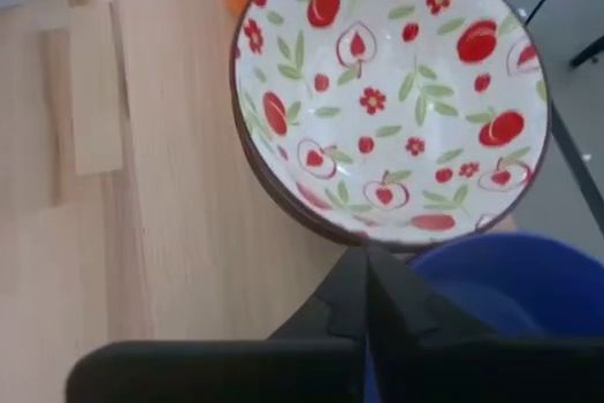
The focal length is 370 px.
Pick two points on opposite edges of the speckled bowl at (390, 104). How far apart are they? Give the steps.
True size: about 11.6 cm
Edge pixels: (235, 120), (549, 120)
Apparent size = 549 - 235 = 314 px
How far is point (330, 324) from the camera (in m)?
0.062
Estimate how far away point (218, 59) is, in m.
0.220
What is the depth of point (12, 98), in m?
0.355
